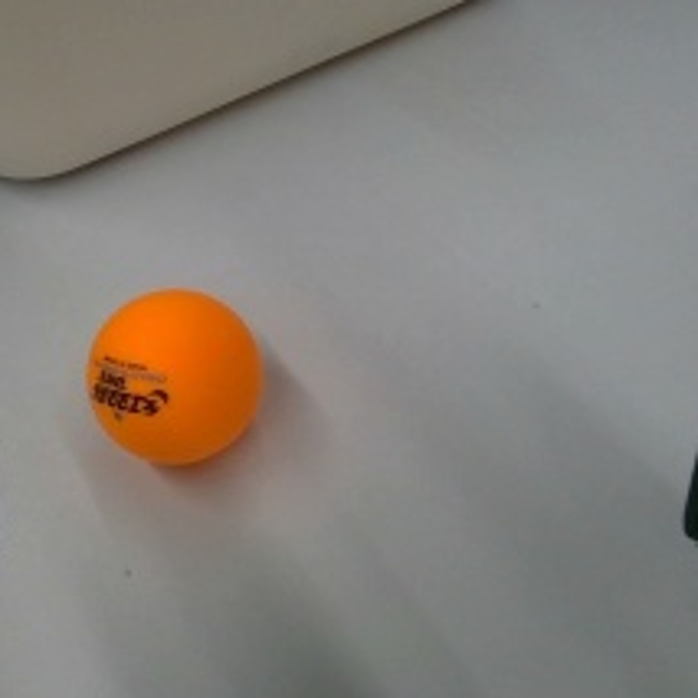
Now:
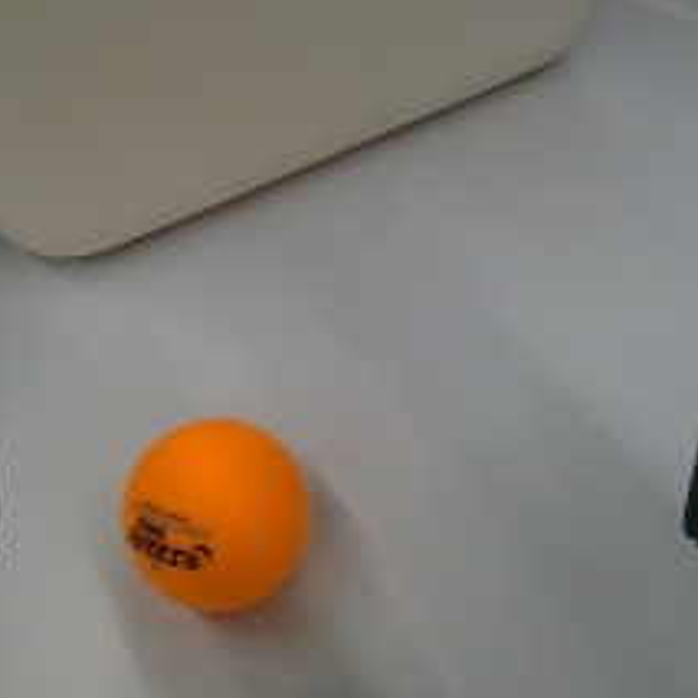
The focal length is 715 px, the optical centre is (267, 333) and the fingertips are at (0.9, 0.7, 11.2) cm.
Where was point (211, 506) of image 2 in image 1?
[167, 356]
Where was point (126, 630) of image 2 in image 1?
[95, 493]
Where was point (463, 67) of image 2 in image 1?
out of view
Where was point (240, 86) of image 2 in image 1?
[189, 4]
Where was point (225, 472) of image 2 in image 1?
[181, 329]
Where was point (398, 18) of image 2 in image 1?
out of view
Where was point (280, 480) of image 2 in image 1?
[233, 340]
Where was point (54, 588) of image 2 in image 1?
[27, 461]
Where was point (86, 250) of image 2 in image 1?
[48, 172]
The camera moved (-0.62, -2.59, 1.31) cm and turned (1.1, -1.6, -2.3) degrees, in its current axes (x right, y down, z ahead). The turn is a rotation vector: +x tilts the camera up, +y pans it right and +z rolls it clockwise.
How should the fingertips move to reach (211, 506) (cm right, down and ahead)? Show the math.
In image 1: (167, 356)
Lens distortion: small
Without the rotation = (167, 356) rotated by (-1.1, 1.6, 2.3) degrees = (186, 366)
Disparity in y = 366 − 506 = -140 px
Pixels from centre = 366 − 333 = 33 px
Depth = (focal length × move down − pixels from centre × move ahead) ÷ disparity = (715 × (-2.59) − 33 × 1.31) ÷ (-140) = (-1851.85 − 43.23) ÷ (-140) = -1895.08 ÷ (-140) = 13.5 cm
Right of the camera = (x − centre x) × depth ÷ focal length = (211 − 267) × 13.5 ÷ 715 = -1.1 cm
Down from the camera = (y − centre y) × depth ÷ focal length = (506 − 333) × 13.5 ÷ 715 = 3.3 cm
From the fingertips = (right, down, depth) − fingertips = (-1.1, 3.3, 13.5) − (0.9, 0.7, 11.2) = (-2.0, 2.6, 2.3) cm
Would the fingertips close on that exact spot? no
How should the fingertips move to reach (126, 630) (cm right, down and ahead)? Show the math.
In image 1: (95, 493)
Lens distortion: small
Without the rotation = (95, 493) rotated by (-1.1, 1.6, 2.3) degrees = (109, 500)
Disparity in y = 500 − 630 = -130 px
Pixels from centre = 500 − 333 = 167 px
Depth = (focal length × move down − pixels from centre × move ahead) ÷ disparity = (715 × (-2.59) − 167 × 1.31) ÷ (-130) = (-1851.85 − 218.77) ÷ (-130) = -2070.62 ÷ (-130) = 15.9 cm
Right of the camera = (x − centre x) × depth ÷ focal length = (126 − 267) × 15.9 ÷ 715 = -3.1 cm
Down from the camera = (y − centre y) × depth ÷ focal length = (630 − 333) × 15.9 ÷ 715 = 6.6 cm
From the fingertips = (right, down, depth) − fingertips = (-3.1, 6.6, 15.9) − (0.9, 0.7, 11.2) = (-4.0, 5.9, 4.7) cm
Would the fingertips close on that exact spot? no
